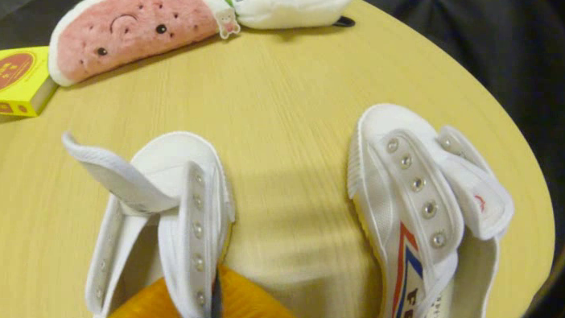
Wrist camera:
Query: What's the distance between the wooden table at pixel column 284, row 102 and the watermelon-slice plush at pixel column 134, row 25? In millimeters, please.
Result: Around 236 mm
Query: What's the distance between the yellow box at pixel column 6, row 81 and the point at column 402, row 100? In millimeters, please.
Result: Around 593 mm
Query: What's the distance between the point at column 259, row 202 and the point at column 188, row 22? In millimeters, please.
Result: Around 295 mm
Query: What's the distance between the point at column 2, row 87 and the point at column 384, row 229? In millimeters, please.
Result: Around 552 mm
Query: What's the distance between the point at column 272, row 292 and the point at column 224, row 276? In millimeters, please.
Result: Around 44 mm
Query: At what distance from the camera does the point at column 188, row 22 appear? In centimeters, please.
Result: Around 29 cm
